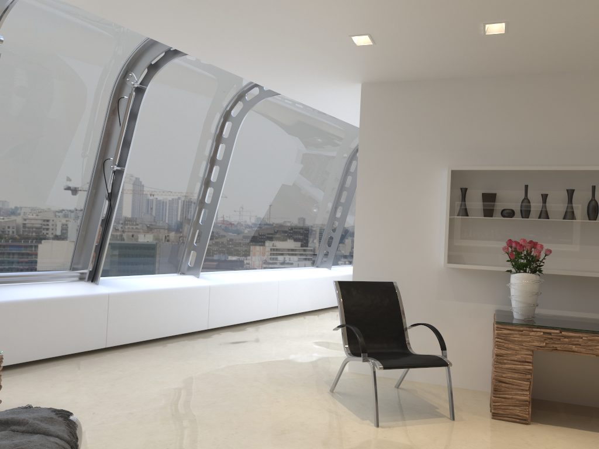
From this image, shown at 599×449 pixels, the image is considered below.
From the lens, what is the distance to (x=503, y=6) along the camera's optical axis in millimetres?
3390

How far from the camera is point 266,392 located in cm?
438

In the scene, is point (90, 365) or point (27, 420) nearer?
point (27, 420)

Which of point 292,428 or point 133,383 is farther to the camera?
point 133,383

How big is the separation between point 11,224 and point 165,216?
6.15 feet

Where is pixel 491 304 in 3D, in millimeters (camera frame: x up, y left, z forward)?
(-729, -1754, 4735)

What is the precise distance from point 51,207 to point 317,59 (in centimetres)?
303

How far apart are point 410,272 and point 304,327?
291 centimetres

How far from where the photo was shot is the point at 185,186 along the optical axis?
6.62m

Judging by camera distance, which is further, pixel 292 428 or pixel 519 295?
pixel 519 295

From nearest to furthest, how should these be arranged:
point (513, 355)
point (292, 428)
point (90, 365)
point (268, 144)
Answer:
point (292, 428) → point (513, 355) → point (90, 365) → point (268, 144)

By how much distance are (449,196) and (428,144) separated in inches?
22.9

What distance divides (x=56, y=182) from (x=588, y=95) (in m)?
5.05

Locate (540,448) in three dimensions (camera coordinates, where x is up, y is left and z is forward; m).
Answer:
(-1.50, -1.61, 3.47)

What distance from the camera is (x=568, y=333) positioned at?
382cm

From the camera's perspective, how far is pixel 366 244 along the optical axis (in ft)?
16.9

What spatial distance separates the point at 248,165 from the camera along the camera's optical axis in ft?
24.4

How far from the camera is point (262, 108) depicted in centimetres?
710

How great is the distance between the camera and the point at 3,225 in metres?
4.92

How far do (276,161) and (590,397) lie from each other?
5.13m

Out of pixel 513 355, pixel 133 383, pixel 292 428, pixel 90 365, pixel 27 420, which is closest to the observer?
pixel 27 420

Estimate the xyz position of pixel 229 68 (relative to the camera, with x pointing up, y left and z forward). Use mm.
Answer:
(1490, 666, 4940)

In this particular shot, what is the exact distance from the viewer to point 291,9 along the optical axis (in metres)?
3.58
